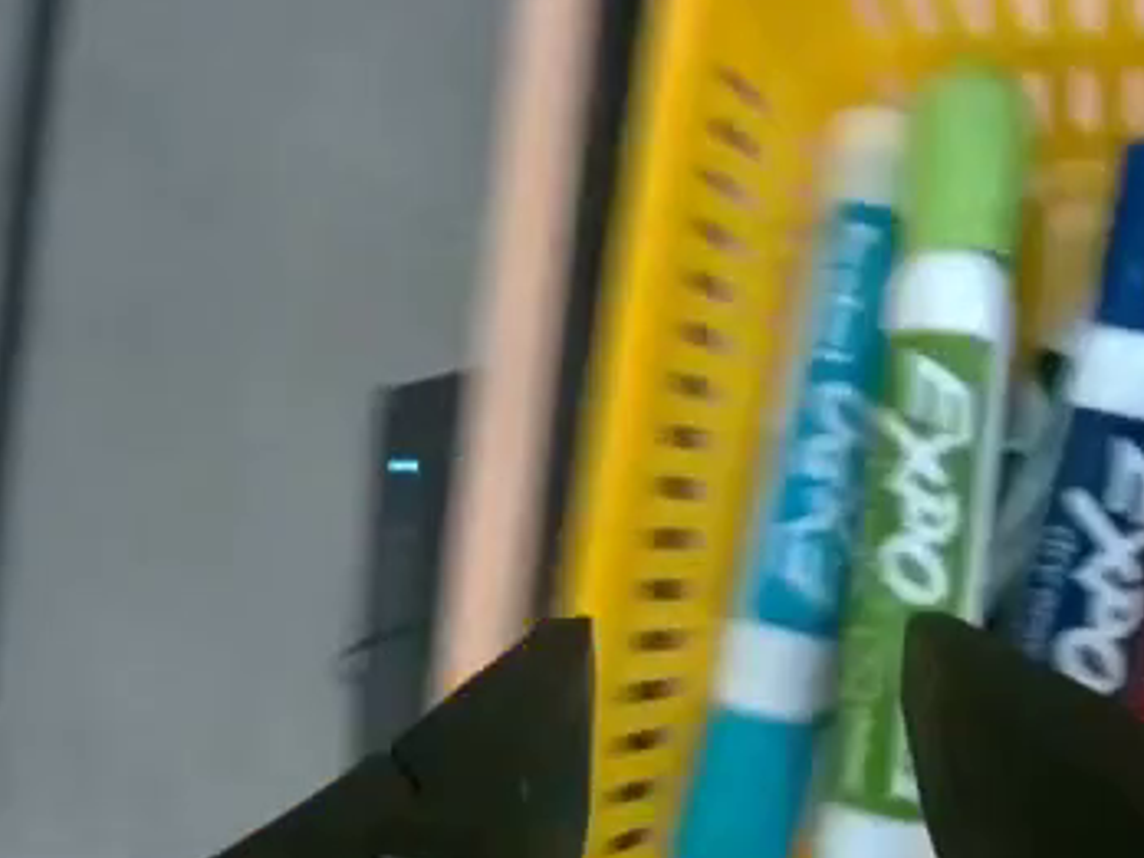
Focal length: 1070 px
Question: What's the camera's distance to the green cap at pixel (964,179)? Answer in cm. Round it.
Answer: 15 centimeters

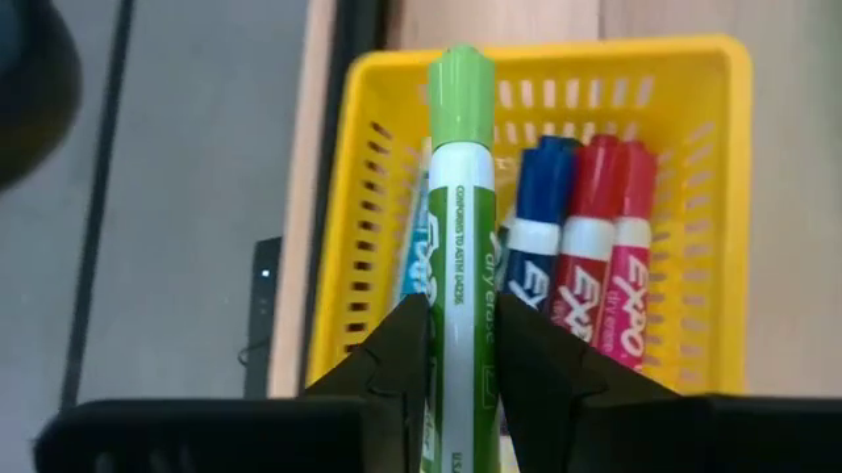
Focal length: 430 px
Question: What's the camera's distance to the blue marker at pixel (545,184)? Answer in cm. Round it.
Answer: 14 centimeters

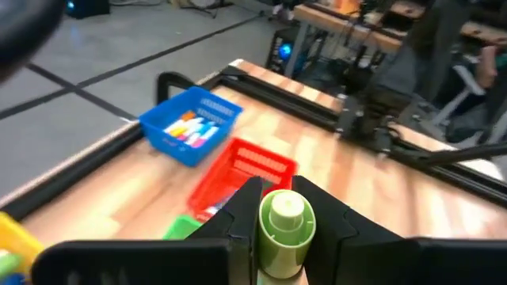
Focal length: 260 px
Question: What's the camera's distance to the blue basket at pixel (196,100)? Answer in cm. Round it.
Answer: 51 centimeters

